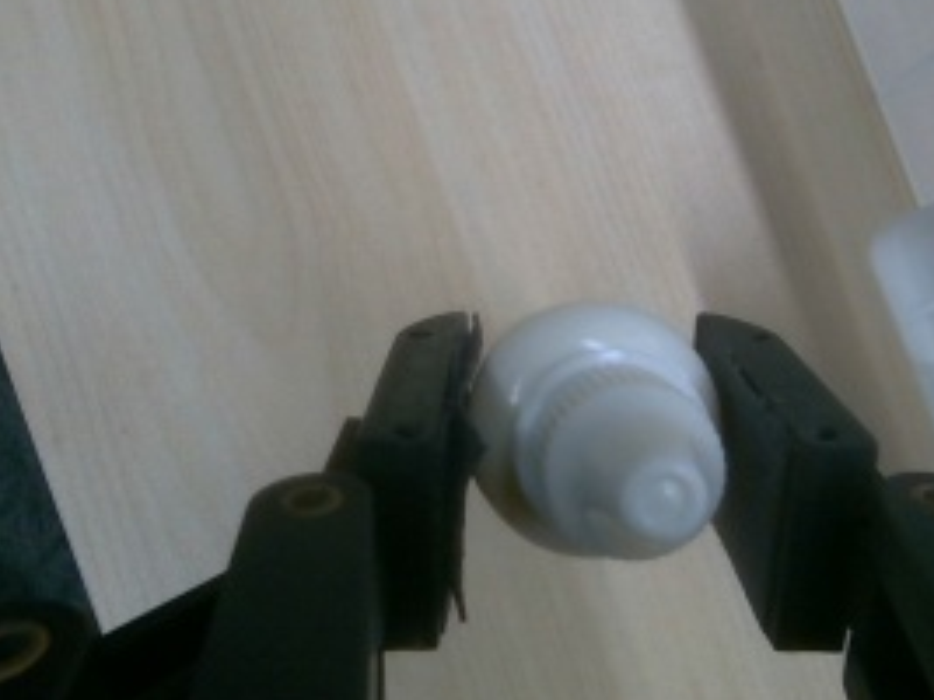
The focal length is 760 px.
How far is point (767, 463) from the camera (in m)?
0.08
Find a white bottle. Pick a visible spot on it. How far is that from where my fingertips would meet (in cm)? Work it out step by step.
Where the fingertips would meet: at (569, 366), depth ≈ 11.2 cm
White bottle: at (599, 474), depth ≈ 7.5 cm
Forward = object depth - fingertip depth = 7.5 - 11.2 = -3.7 cm
Right of the fingertips ≈ 0.0 cm
Down from the fingertips ≈ 0.8 cm
Straight-line distance = sqrt(forward^2 + right^2 + down^2) = sqrt((-3.7)^2 + 0.0^2 + 0.8^2) = 3.8 cm
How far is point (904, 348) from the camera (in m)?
0.18
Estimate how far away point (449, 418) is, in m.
0.08
